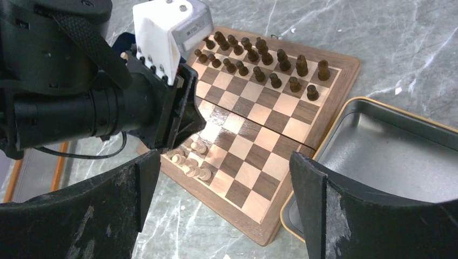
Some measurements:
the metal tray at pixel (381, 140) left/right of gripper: Right.
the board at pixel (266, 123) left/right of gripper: Right.
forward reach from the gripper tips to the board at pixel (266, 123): 0.15 m.
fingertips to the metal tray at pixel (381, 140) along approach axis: 0.10 m.
